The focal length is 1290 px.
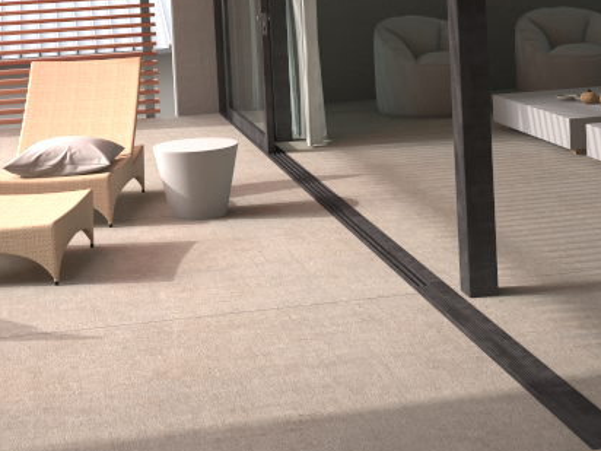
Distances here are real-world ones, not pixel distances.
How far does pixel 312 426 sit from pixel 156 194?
3965 millimetres

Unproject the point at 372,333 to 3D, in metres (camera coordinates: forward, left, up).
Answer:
(5.04, -0.27, -0.40)

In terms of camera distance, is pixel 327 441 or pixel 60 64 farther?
pixel 60 64

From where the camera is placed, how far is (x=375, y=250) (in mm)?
6219

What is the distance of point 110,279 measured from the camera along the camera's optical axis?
6.03 meters

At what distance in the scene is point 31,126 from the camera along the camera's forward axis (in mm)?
7806

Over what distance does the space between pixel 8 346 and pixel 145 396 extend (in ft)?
2.85

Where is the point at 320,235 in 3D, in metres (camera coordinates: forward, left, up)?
(6.66, -0.10, -0.05)

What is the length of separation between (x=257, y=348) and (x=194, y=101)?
6.70 m

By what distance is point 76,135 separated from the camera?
7.76 metres

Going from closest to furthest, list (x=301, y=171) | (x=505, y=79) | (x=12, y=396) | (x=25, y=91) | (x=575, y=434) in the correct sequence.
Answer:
(x=575, y=434) → (x=12, y=396) → (x=301, y=171) → (x=25, y=91) → (x=505, y=79)

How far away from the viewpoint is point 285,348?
4929mm

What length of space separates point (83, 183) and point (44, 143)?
0.39 meters

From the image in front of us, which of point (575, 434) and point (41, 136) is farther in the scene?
point (41, 136)

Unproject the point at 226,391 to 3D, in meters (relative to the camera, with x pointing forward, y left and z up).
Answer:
(4.51, 0.25, -0.55)

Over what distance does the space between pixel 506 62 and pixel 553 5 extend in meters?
0.70

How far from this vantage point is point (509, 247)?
20.2ft

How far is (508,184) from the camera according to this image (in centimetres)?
759

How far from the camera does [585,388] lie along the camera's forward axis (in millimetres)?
4300

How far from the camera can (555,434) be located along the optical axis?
401 centimetres

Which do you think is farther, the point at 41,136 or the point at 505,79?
the point at 505,79

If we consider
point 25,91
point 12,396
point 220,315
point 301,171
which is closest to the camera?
point 12,396

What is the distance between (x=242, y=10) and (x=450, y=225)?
3.74 meters
